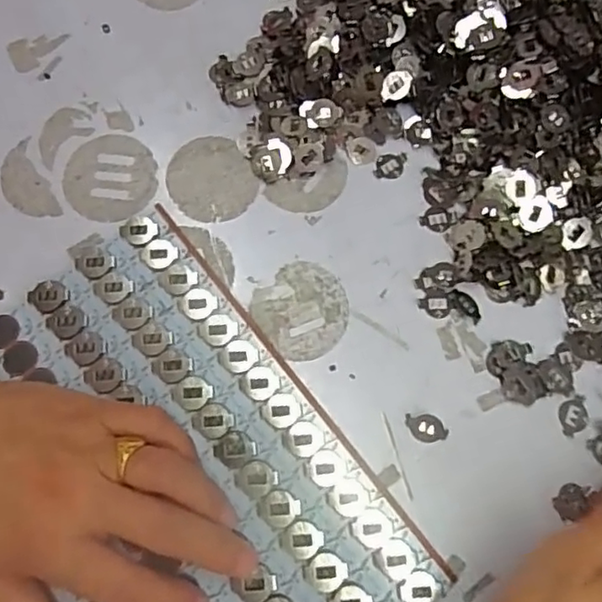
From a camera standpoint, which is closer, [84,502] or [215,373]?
[84,502]

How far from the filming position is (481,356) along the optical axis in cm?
33.7

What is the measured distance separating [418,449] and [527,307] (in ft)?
0.331

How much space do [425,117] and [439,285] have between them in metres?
0.103

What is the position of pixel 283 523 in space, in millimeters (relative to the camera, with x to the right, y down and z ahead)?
(-9, 109, 312)

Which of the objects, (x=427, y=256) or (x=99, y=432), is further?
(x=427, y=256)

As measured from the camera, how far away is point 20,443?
10.95 inches

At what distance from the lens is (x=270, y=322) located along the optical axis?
1.101 feet

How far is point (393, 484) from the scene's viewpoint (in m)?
0.322

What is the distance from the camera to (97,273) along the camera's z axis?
0.333m

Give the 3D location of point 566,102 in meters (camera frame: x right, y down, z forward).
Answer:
(0.153, -0.115, 0.335)

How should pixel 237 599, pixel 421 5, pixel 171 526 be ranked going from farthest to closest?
pixel 421 5 → pixel 237 599 → pixel 171 526

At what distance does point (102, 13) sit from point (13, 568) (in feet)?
1.018

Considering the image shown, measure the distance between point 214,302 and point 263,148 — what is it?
3.71 inches

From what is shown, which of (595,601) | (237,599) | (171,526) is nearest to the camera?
(595,601)

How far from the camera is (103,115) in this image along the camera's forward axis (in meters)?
0.357

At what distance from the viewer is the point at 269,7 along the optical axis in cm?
37.2

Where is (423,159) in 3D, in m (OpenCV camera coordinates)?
(0.075, -0.087, 0.356)

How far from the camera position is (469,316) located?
1.115 ft

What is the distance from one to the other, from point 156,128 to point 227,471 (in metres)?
0.201

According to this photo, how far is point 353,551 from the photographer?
12.31 inches

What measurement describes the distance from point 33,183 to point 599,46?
33.8cm
